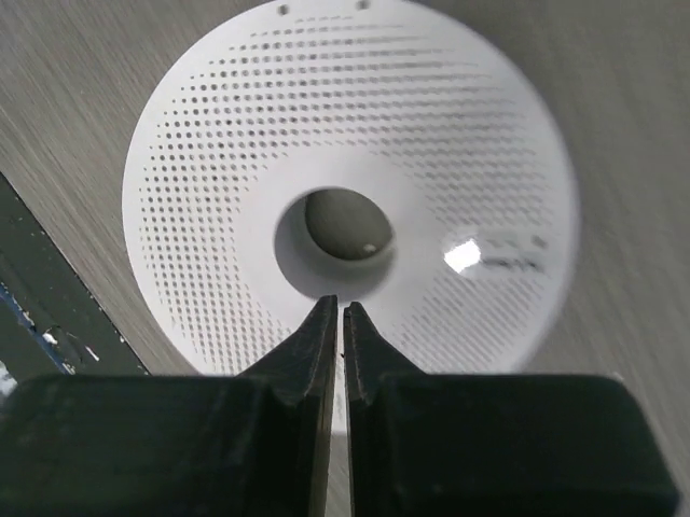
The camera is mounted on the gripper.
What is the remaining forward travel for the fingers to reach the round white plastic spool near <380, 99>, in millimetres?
62 millimetres.

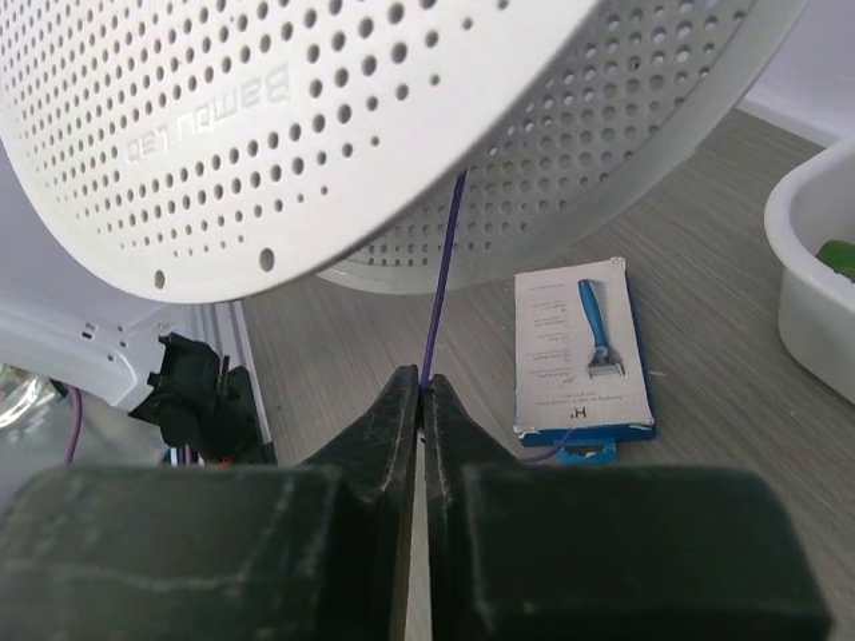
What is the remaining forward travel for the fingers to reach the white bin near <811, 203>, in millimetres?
244 millimetres.

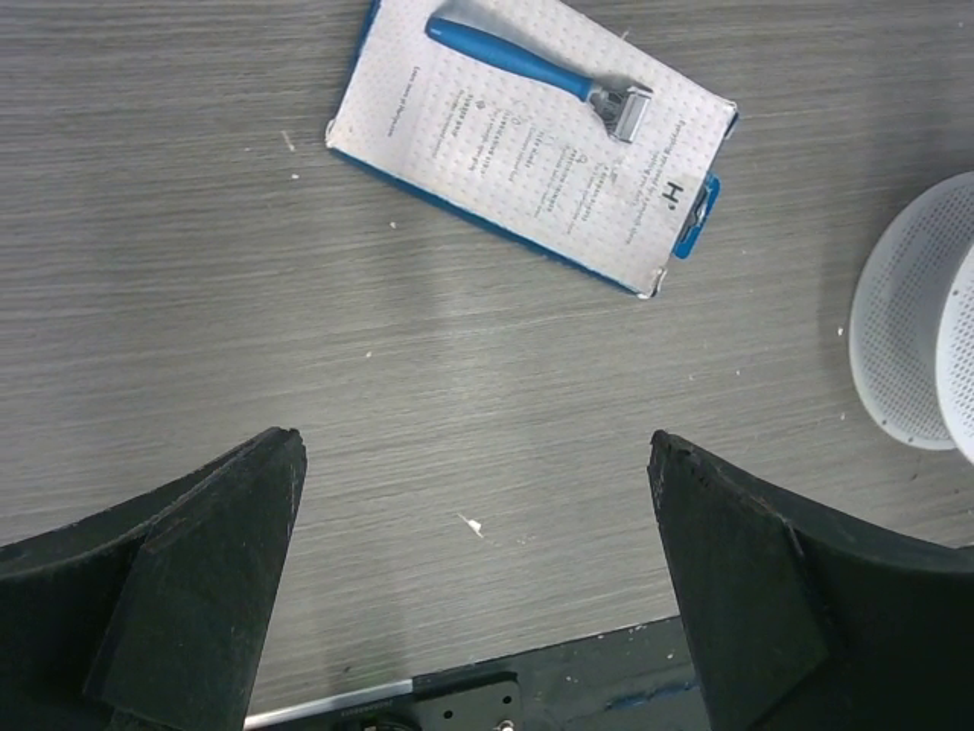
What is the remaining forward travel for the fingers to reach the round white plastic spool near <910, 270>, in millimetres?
197 millimetres.

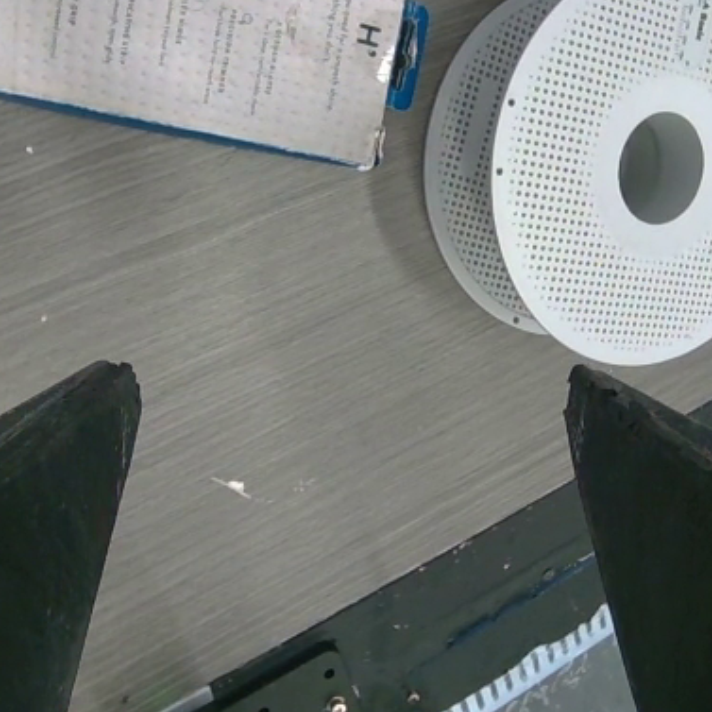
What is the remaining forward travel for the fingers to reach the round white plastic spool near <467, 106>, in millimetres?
234 millimetres.

